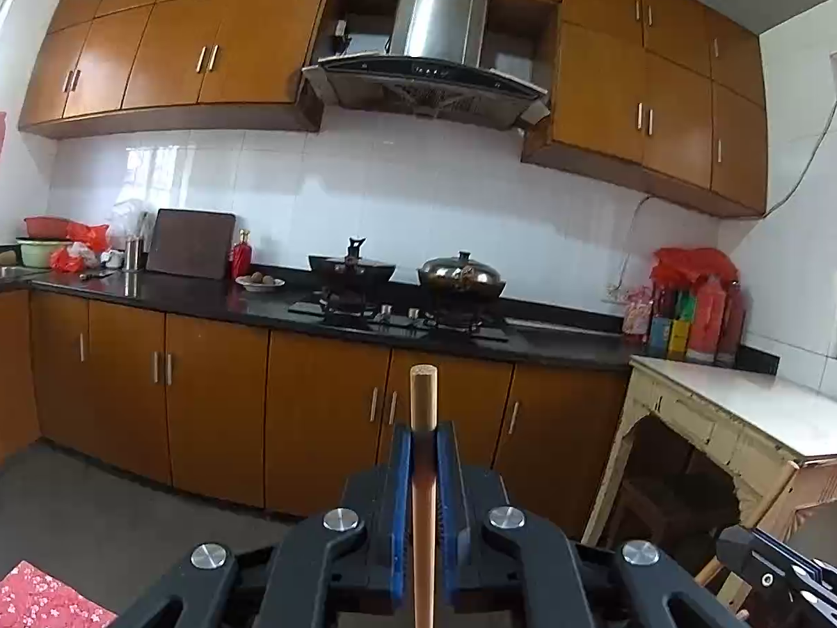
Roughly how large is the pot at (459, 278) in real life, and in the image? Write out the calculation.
Physical span ≈ 27.6 cm
Edge pixels: (418, 276), (500, 276)
Span in the image = 500 - 418 = 82 px
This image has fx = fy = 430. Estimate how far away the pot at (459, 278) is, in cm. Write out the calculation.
Distance from the camera = focal length * physical span / span in the image = 430 * 27.6 / 82 = 144.7 cm
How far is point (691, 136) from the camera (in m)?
1.33
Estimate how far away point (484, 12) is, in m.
1.29
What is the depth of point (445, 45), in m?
1.30
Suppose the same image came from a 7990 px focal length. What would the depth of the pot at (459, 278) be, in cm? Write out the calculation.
Distance from the camera = focal length * physical span / span in the image = 7990 * 27.6 / 82 = 2689.3 cm
